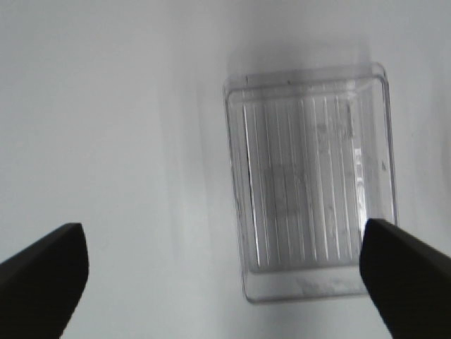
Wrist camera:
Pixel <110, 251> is 0.00 m above the table.
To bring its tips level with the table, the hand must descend 0.22 m.
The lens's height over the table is 0.34 m.
